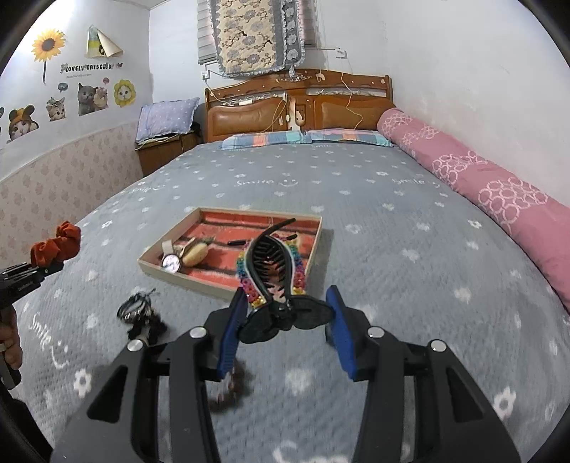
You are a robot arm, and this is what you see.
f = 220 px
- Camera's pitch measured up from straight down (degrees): 58
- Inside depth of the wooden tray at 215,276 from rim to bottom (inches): 1.1
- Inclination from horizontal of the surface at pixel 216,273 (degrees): 1
